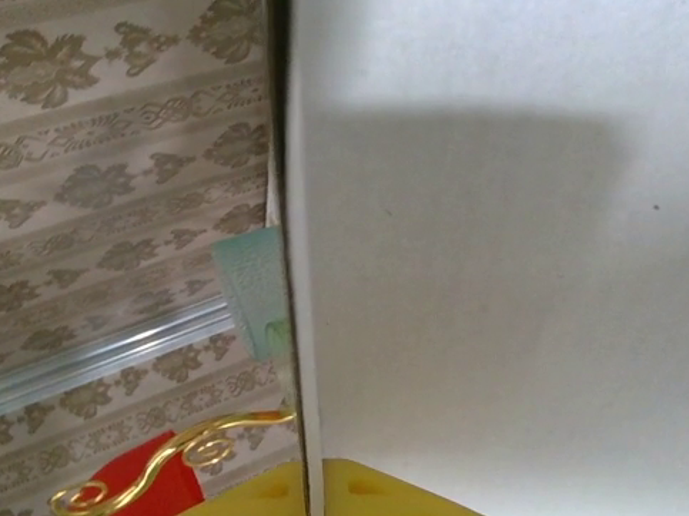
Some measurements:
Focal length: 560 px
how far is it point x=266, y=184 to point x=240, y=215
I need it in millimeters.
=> about 58 mm
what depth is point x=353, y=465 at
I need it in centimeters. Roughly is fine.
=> about 8 cm
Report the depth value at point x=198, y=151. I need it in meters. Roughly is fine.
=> about 0.51 m
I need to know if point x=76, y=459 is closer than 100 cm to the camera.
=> yes
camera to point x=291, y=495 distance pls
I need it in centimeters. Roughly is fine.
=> about 8 cm
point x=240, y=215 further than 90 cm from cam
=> no
